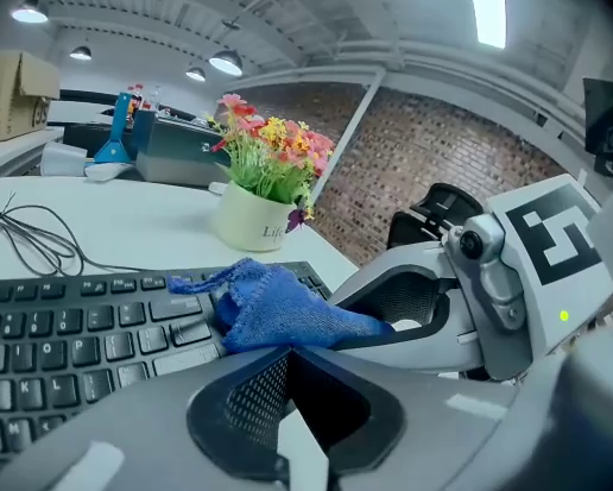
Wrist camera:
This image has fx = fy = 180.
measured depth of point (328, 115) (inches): 91
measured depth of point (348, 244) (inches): 85
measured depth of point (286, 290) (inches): 4
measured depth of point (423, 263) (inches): 5
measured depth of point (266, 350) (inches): 4
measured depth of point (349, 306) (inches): 5
